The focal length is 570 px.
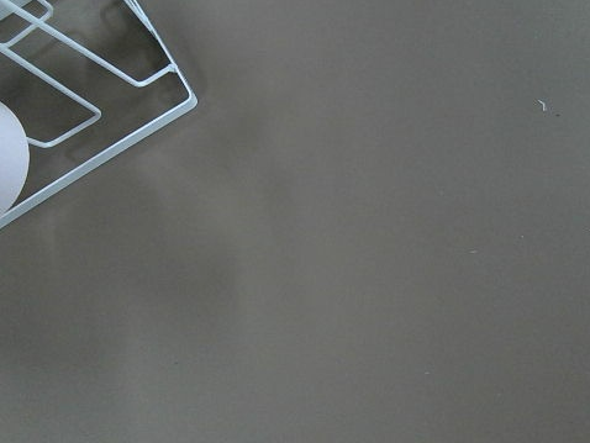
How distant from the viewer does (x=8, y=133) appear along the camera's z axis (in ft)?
0.975

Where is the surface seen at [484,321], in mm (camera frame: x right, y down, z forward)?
(119, 63, 359)

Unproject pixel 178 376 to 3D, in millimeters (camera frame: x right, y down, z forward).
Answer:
(-74, 99, 374)

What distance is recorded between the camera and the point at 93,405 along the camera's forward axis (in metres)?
0.378

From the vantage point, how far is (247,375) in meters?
0.370

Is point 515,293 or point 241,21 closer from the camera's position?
point 515,293

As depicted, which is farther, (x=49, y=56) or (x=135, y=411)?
(x=49, y=56)

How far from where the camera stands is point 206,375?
0.372m

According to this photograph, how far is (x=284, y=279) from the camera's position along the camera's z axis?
1.223ft

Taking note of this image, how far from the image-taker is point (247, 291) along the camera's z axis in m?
0.374

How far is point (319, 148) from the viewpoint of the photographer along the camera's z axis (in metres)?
0.378

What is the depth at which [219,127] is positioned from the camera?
0.385m

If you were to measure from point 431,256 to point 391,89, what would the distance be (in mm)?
113

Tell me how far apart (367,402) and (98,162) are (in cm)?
23.4

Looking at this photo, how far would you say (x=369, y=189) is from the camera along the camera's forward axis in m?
0.372

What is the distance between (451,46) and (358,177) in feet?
0.353

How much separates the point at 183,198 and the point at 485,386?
22.7 cm

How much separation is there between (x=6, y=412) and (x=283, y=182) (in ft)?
0.765

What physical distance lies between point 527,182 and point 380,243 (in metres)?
0.102

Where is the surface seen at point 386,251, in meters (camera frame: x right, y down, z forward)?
(0.059, 0.019, 0.368)

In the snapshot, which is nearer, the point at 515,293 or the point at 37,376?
the point at 515,293
